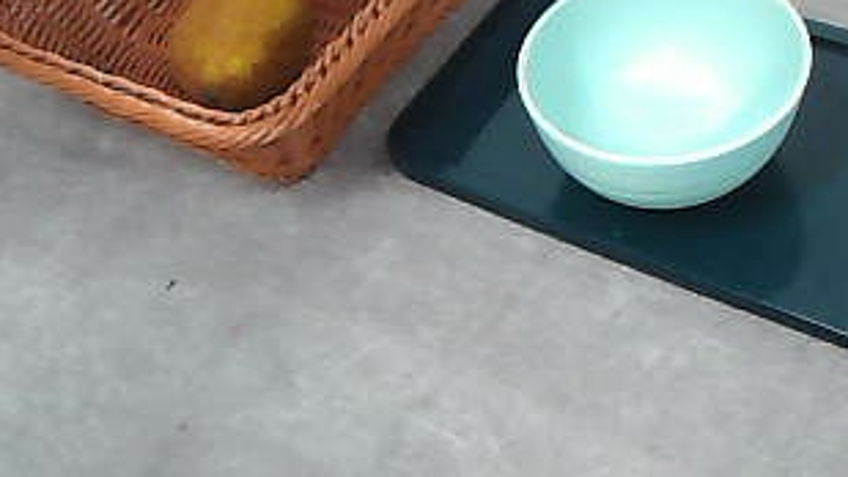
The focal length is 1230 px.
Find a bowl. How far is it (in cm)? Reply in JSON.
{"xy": [665, 72], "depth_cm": 55.9}
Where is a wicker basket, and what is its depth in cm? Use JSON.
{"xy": [78, 17], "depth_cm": 61.8}
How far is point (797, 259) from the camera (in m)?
0.506
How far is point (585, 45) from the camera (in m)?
0.546
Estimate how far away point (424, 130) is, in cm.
58.2
